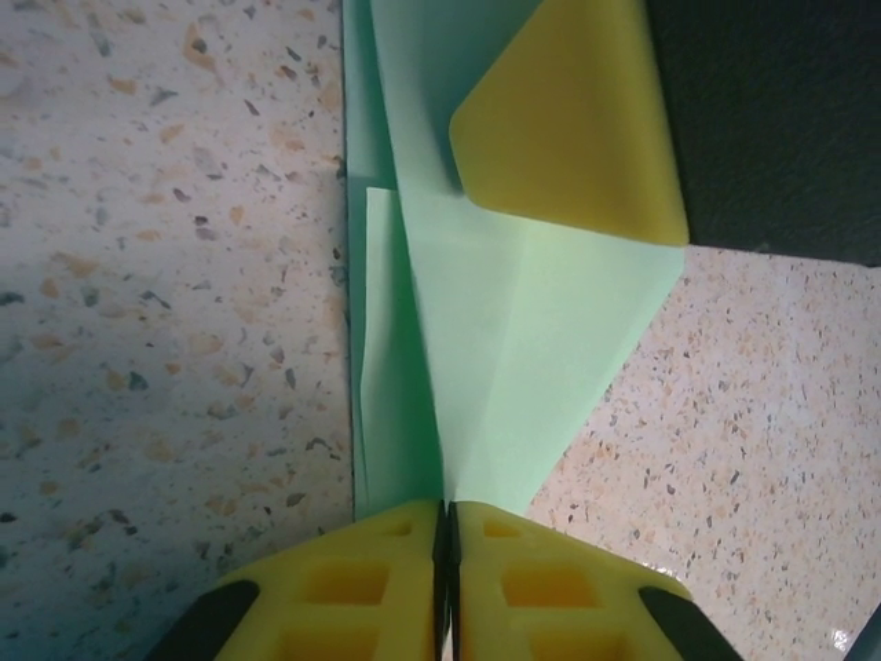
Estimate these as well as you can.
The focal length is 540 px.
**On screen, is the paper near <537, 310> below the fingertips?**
Nope

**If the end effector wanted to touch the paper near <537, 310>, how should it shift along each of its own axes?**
0.7in right, then 1.0in up, then 1.4in forward

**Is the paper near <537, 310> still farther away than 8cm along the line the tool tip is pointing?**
Nope

